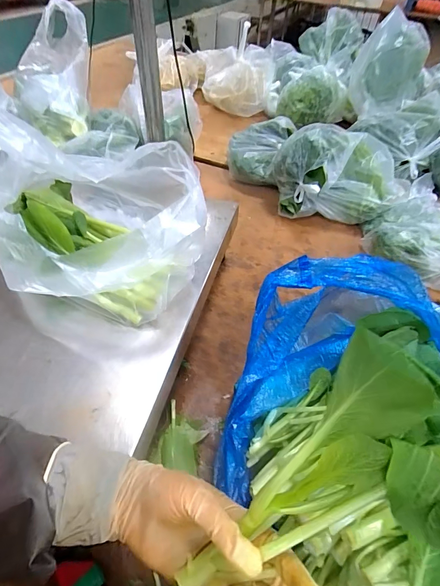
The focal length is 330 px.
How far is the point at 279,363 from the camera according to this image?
1.391 feet

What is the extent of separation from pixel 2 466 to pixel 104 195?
470 mm

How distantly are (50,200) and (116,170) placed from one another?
5.14 inches

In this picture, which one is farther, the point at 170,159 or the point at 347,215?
the point at 347,215

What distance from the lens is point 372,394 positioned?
0.20 metres

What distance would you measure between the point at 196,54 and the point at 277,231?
4.020 feet

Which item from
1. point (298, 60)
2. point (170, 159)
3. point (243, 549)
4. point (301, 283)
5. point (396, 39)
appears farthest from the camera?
point (298, 60)

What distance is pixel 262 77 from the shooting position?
1.35 meters

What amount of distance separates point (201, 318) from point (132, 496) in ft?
1.39

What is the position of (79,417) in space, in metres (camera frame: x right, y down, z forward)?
(-0.158, 0.141, 0.372)

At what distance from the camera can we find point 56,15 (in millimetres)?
1148

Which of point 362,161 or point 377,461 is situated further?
point 362,161

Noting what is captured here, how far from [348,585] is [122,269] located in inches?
15.90

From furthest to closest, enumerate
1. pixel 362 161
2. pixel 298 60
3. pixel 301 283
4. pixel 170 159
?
pixel 298 60, pixel 362 161, pixel 170 159, pixel 301 283

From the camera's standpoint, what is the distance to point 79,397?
38.9 cm

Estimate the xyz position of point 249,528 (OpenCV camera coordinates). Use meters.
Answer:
(0.021, 0.168, 0.234)

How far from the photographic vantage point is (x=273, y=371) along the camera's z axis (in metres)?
0.42

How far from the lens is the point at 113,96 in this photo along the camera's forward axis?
156.6cm

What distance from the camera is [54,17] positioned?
115.5cm

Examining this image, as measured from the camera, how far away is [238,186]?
1.02 meters

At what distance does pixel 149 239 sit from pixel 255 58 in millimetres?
1448

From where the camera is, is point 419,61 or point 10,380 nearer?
point 10,380

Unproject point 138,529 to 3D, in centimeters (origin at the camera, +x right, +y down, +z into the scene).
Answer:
(-6.3, 18.3, 25.4)
